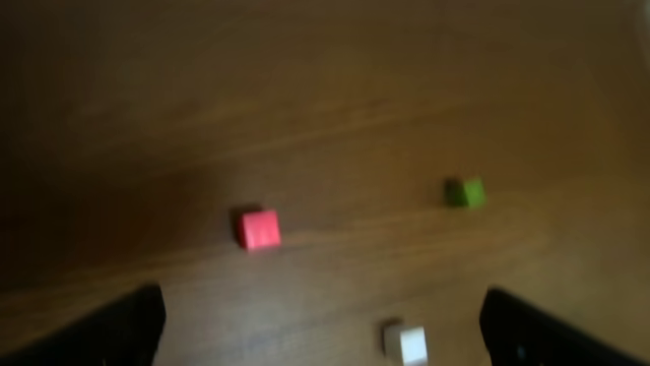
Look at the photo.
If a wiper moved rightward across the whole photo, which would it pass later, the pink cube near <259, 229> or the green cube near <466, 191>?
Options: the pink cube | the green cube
the green cube
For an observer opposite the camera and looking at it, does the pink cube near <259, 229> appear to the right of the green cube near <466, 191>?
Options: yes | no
yes
